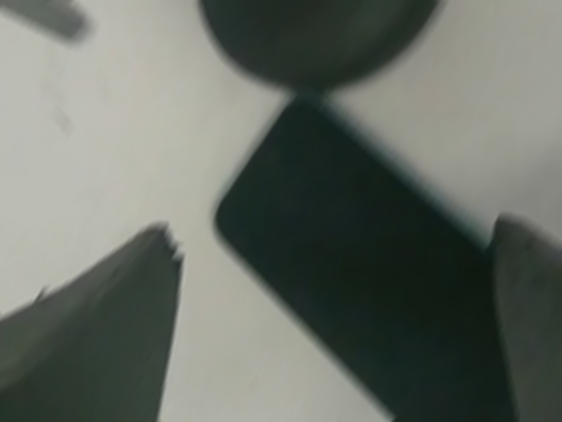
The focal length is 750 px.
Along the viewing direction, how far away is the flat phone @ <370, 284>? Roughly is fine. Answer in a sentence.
Seen from the camera, the flat phone @ <370, 284> lies at a depth of 0.27 m.
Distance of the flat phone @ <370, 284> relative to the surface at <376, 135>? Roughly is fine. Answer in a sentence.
The segment joining the surface at <376, 135> and the flat phone @ <370, 284> has a length of 0.06 m.
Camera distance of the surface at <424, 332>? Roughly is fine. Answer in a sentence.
The surface at <424, 332> has a depth from the camera of 0.26 m.
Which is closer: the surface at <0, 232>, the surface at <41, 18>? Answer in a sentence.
When the surface at <0, 232> and the surface at <41, 18> are compared by distance to the camera, the closer is the surface at <41, 18>.
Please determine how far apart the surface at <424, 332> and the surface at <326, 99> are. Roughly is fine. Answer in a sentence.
A straight line from the surface at <424, 332> to the surface at <326, 99> would be 0.10 m long.
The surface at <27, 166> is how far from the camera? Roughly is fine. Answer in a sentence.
The z-distance from the camera to the surface at <27, 166> is 0.38 m.
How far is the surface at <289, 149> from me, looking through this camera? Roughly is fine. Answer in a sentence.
From the lens, the surface at <289, 149> is about 0.29 m away.
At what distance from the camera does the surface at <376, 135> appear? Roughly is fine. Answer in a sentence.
The distance from the camera to the surface at <376, 135> comes out to 0.28 m.
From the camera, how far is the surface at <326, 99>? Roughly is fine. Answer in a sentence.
As far as I can tell, the surface at <326, 99> is 0.29 m from the camera.
